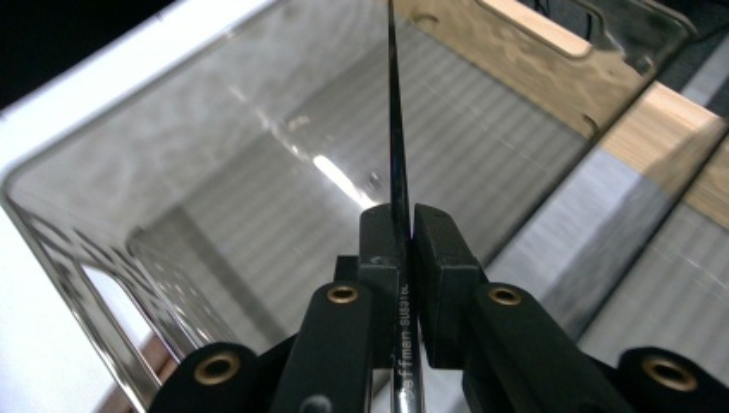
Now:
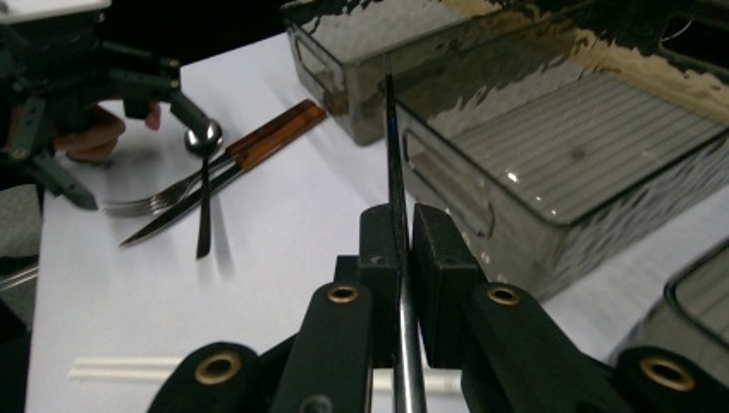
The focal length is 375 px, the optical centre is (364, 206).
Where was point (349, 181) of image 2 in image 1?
out of view
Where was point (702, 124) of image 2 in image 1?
out of view
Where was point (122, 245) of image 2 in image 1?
out of view
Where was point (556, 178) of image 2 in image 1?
out of view
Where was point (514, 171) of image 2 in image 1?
out of view
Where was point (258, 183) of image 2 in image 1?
out of view
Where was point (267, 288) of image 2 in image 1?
out of view
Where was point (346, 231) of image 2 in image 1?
out of view
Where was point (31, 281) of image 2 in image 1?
out of view
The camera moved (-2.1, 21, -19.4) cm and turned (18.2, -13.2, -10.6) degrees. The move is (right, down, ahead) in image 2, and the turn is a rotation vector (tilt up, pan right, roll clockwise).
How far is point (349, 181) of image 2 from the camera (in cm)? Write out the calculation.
In image 1: out of view, so can't triangulate
Depth ≈ 29.8 cm
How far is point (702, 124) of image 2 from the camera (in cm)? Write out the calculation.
In image 1: out of view, so can't triangulate
Depth ≈ 29.2 cm
